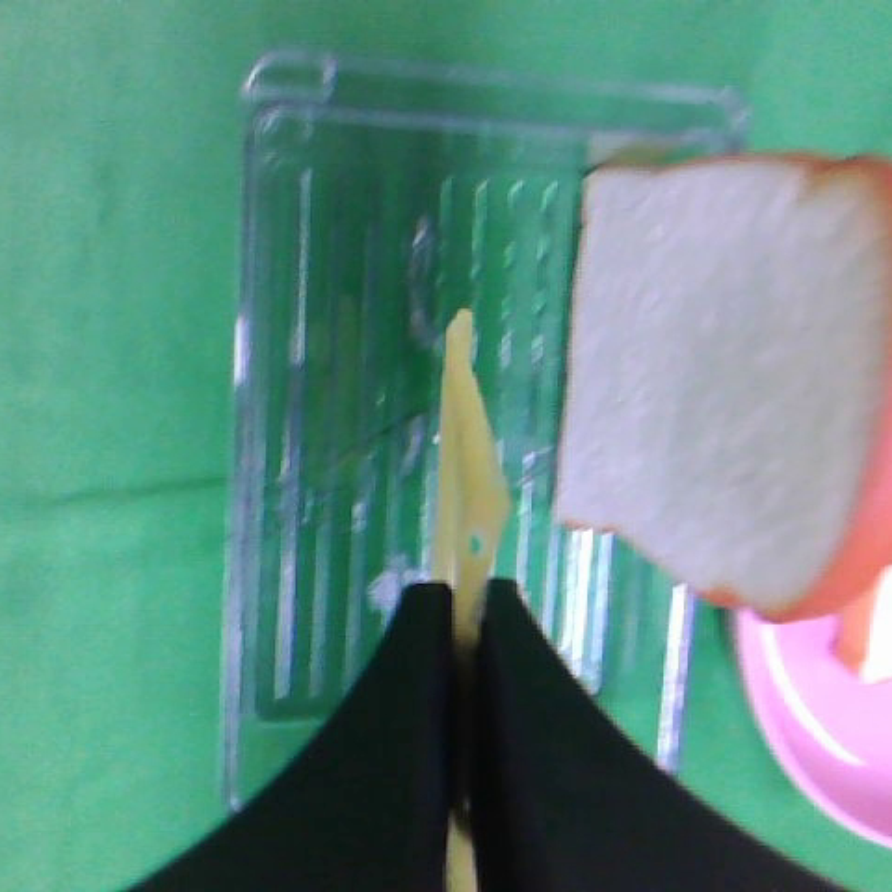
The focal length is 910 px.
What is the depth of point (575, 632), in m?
0.316
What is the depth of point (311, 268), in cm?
27.7
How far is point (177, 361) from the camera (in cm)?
27.5
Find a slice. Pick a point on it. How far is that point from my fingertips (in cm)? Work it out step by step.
Where the fingertips would meet: pixel (452, 646), depth ≈ 12.1 cm
Slice: pixel (764, 339), depth ≈ 20.4 cm
Ahead = object depth - fingertip depth = 20.4 - 12.1 = 8.3 cm
Right of the fingertips ≈ 6.9 cm
Down from the fingertips ≈ -4.6 cm
Total distance = √(ahead² + right² + down²) = √(8.3² + 6.9² + (-4.6)²) = 11.7 cm
